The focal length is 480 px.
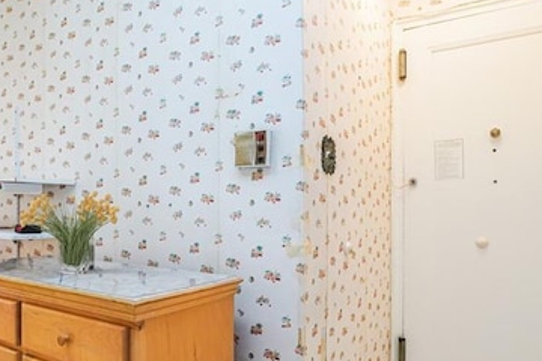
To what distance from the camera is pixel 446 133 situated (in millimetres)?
2544

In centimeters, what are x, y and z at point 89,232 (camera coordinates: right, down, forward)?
(-61, 17, 153)

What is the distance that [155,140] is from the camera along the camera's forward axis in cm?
185

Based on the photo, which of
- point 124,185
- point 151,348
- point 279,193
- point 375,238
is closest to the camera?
point 151,348

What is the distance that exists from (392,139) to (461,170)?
0.37m

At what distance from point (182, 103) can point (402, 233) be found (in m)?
1.44

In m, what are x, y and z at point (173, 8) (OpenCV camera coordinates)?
(-0.38, -0.66, 1.85)

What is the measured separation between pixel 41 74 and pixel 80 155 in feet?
1.88

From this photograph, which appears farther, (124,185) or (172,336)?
(124,185)

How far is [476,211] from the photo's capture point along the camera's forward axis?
2.47m

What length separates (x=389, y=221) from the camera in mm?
2618

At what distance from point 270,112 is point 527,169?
141 centimetres

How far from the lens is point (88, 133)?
211 cm

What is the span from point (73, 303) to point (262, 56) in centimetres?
99

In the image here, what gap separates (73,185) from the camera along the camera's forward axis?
84.5 inches

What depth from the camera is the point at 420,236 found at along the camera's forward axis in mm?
2580

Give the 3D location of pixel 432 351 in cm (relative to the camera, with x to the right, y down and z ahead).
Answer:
(82, 88, 252)

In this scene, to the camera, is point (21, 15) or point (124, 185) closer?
point (124, 185)

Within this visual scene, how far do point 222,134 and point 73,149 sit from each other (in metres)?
0.90

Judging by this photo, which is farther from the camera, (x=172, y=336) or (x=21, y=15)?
(x=21, y=15)

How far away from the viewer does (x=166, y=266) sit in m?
1.79

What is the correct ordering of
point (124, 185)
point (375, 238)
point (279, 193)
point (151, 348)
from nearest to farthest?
point (151, 348)
point (279, 193)
point (124, 185)
point (375, 238)

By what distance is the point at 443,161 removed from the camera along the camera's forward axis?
8.35ft
